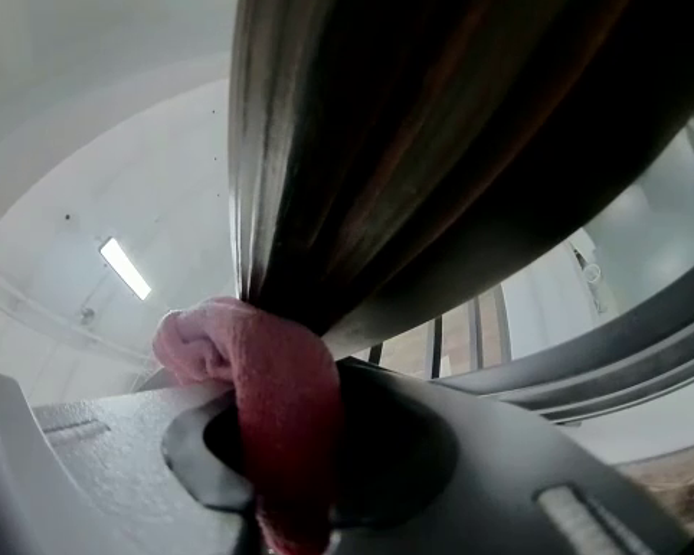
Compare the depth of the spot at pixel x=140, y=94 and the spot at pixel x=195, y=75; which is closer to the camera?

spot at pixel x=140, y=94

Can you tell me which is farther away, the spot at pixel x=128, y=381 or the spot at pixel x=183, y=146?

spot at pixel x=128, y=381

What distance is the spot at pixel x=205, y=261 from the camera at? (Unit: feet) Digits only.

16.6

